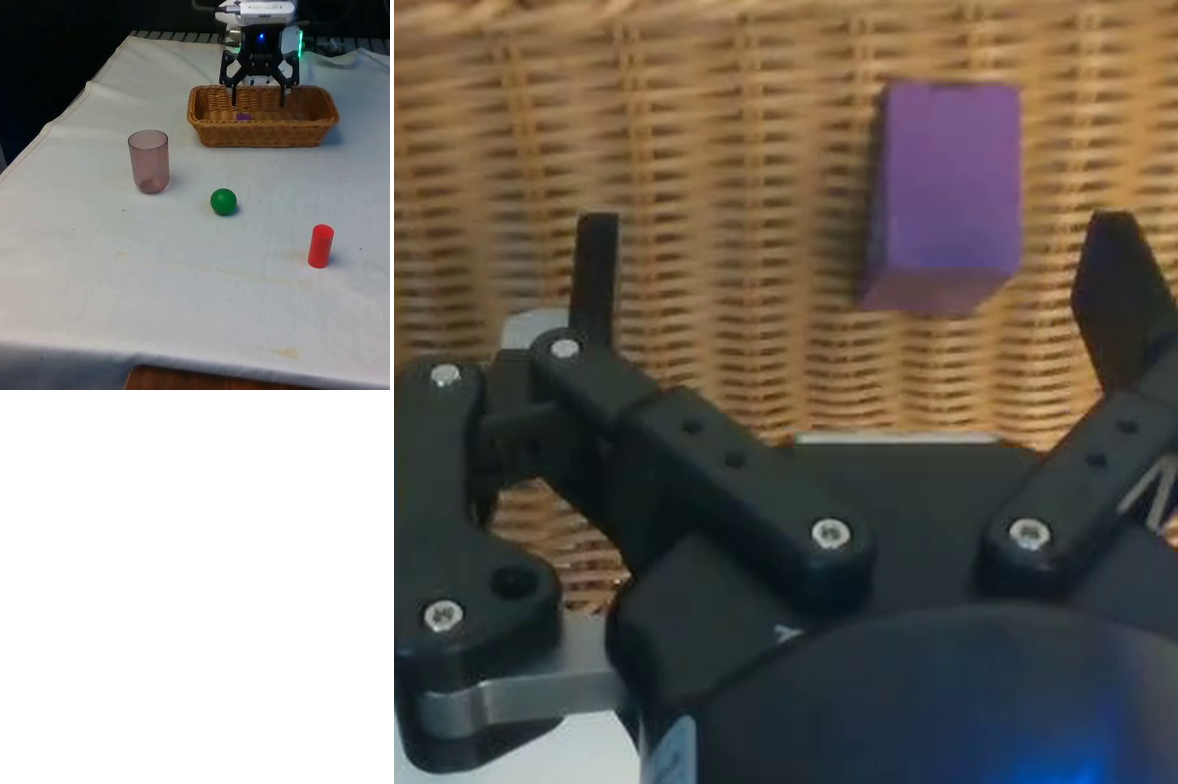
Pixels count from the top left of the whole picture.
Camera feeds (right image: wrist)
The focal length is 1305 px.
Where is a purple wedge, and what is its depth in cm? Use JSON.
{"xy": [944, 193], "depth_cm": 28.7}
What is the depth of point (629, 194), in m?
0.309
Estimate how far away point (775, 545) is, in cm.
13.5
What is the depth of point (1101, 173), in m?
0.306
